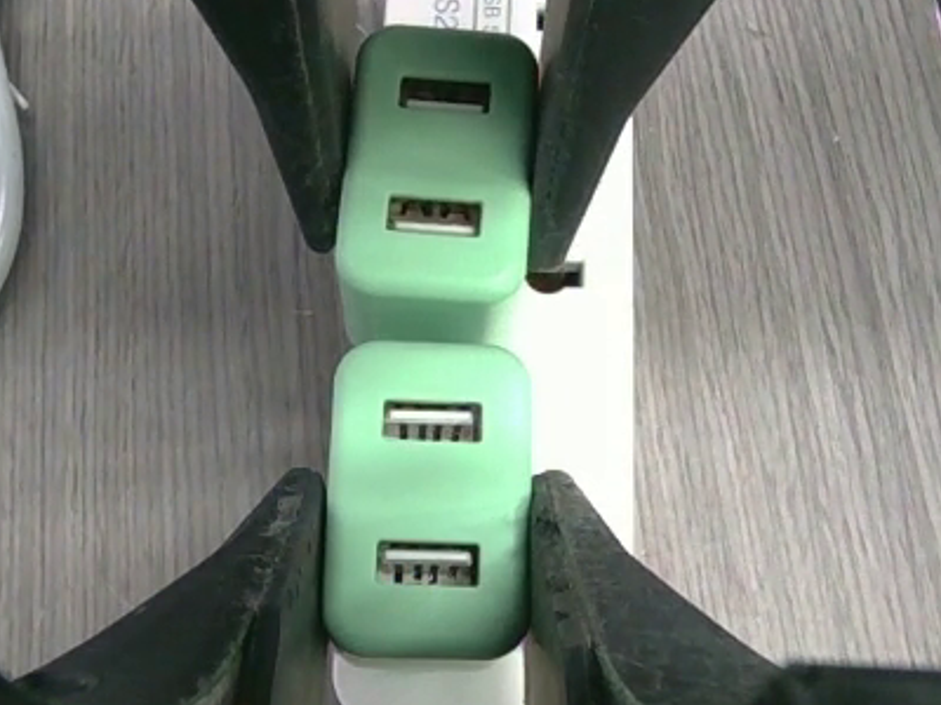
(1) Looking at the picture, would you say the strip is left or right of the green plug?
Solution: right
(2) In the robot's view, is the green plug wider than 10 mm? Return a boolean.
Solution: true
